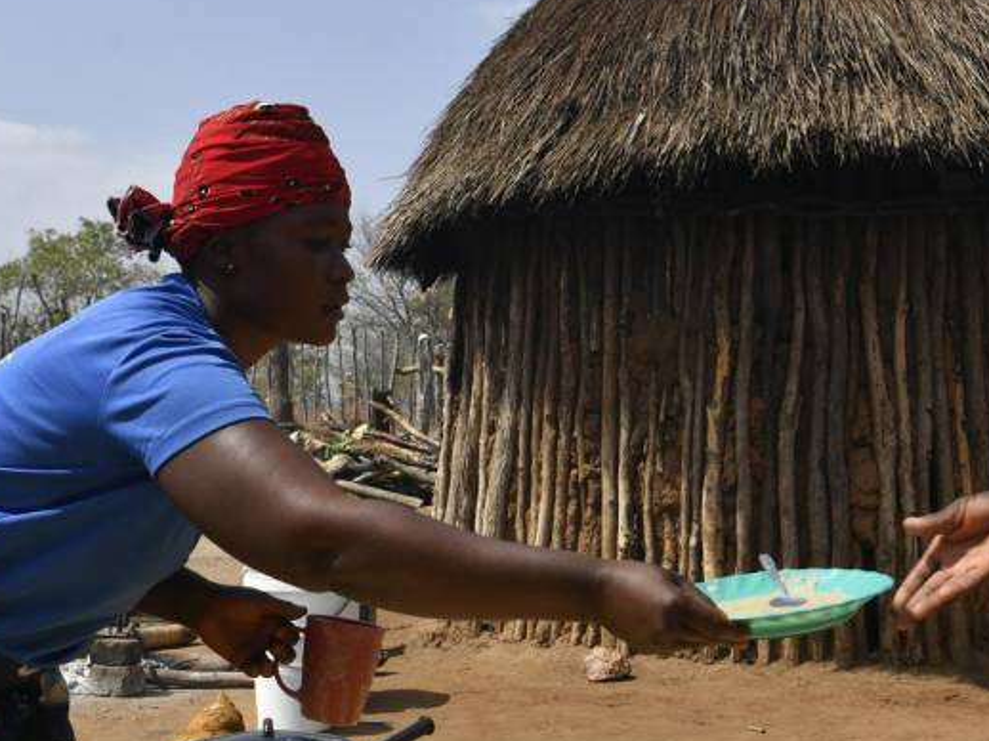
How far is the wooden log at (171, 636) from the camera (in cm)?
614.1
